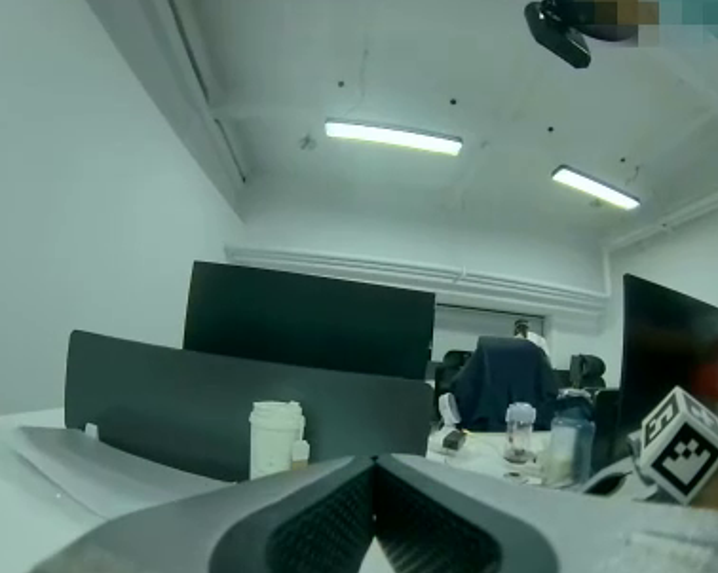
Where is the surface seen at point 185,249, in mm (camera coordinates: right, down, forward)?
(-1558, -351, 2354)

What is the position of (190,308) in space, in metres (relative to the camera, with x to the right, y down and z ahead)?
(-0.411, 0.049, 0.642)

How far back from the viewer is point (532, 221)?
3.56 m

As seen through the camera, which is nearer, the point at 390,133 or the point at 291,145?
the point at 390,133

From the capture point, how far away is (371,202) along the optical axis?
361.6 cm

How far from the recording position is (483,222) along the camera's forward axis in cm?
353.8

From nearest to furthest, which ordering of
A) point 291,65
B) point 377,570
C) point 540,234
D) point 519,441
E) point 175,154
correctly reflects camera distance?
point 377,570
point 519,441
point 175,154
point 291,65
point 540,234

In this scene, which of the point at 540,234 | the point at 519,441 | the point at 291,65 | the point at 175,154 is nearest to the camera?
the point at 519,441

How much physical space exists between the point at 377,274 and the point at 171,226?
213.9cm

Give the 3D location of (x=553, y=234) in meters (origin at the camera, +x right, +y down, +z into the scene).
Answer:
(2.703, -0.770, 3.515)

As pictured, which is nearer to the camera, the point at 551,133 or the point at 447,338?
the point at 551,133

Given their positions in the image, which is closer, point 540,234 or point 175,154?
point 175,154

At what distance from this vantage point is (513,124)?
2.47m

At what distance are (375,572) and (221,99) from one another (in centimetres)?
370.0

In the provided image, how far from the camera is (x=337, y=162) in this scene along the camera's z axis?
11.350 feet

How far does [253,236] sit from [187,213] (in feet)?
3.85

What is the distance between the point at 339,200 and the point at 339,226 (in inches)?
15.17

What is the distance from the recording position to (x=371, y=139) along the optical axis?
7.710ft

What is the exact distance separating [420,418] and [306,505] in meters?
0.48

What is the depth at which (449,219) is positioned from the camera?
3549 millimetres

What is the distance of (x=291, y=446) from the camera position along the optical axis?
393mm

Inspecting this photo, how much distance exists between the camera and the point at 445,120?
264.5 centimetres

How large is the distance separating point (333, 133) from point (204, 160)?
4.561 ft
